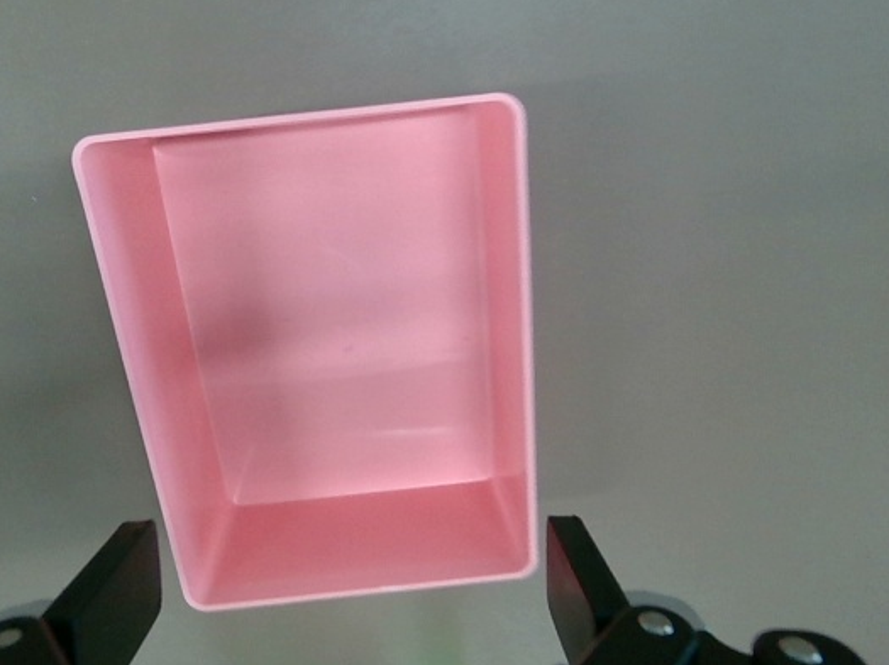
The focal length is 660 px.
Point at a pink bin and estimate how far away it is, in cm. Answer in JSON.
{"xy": [315, 271], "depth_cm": 47.2}
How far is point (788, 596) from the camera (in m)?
0.591
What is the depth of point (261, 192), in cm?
45.1
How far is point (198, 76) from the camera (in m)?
0.423
